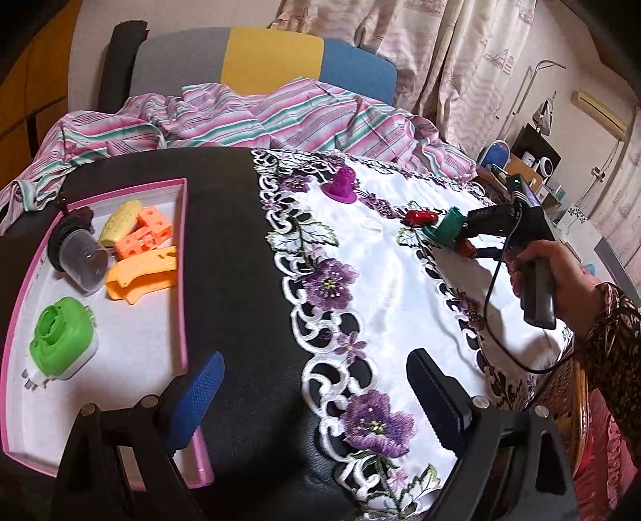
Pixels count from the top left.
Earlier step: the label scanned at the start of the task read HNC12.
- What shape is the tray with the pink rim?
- Roughly rectangular
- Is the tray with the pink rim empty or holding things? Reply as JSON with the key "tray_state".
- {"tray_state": "holding things"}
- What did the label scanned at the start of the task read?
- The label scanned at the start of the task read HNC12.
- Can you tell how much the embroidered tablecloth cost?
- No, I can't tell the tablecloth's price from the photo.
- Is pixel (343, 108) nearer than 90 cm to the camera or not?
- Yes.
